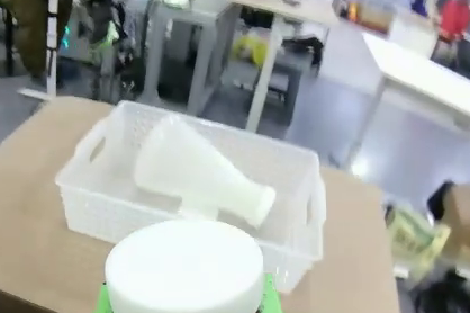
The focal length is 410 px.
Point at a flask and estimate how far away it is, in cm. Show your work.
Position in the image: (199, 182)
Endpoints: (142, 140), (260, 224)
Apparent size = √((260 − 142)² + (224 − 140)²) = 145 px
True size ≈ 17.2 cm
Depth = focal length × true size ÷ apparent size = 410 × 17.2 ÷ 145 = 48.6 cm
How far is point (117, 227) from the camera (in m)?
0.435
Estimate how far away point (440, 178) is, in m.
2.660
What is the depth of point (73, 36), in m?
2.756
